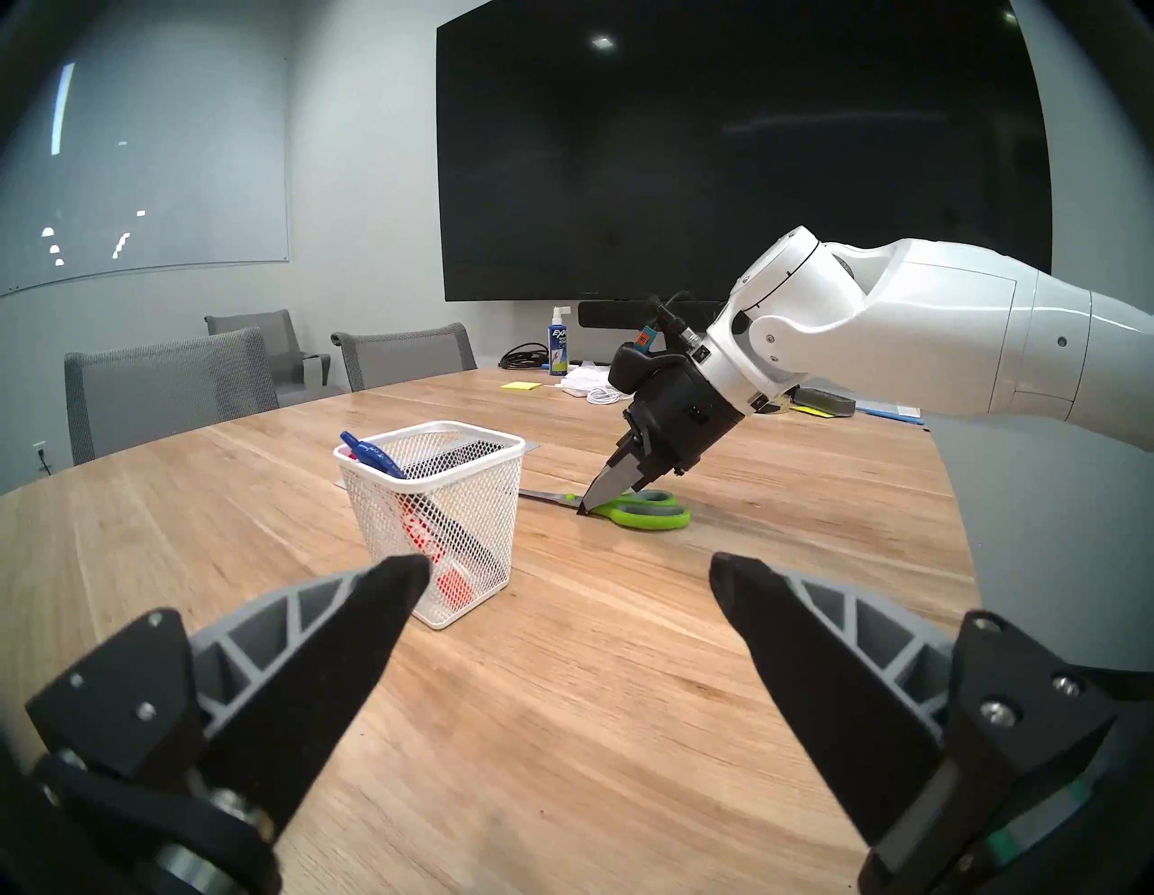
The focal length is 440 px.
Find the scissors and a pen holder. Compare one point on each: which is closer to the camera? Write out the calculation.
Scissors: at (651, 511), depth ~ 39.8 cm
Pen holder: at (451, 514), depth ~ 25.0 cm
Comparison: 25.0 < 39.8
Closer to the camera: pen holder
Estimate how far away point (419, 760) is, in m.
0.19
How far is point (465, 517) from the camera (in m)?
0.26
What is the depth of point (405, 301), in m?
1.79
